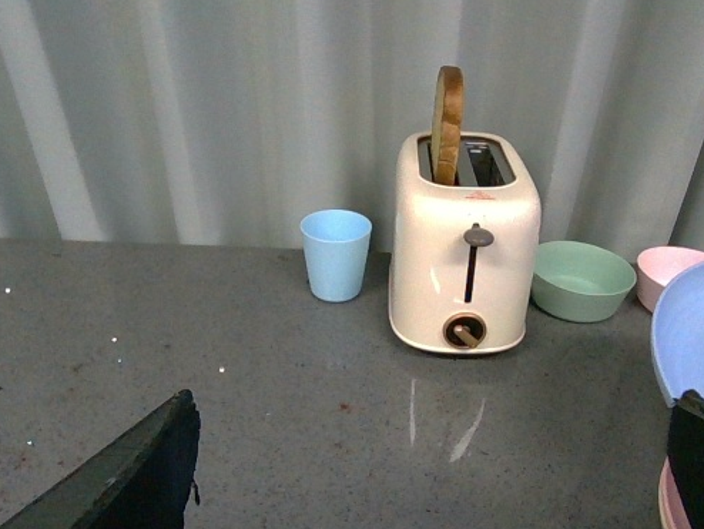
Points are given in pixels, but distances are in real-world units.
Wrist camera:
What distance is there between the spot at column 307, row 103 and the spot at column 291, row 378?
Roughly 30.6 centimetres
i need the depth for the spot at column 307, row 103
Roughly 64.4 centimetres
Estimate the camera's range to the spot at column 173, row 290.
Roughly 67.0 centimetres
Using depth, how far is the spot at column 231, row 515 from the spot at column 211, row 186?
Roughly 43.3 centimetres
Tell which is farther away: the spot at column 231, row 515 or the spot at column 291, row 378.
The spot at column 291, row 378
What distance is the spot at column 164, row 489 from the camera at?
Roughly 8.5 centimetres
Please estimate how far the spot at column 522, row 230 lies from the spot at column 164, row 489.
Roughly 44.3 centimetres
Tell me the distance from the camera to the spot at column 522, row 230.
Roughly 48.7 centimetres
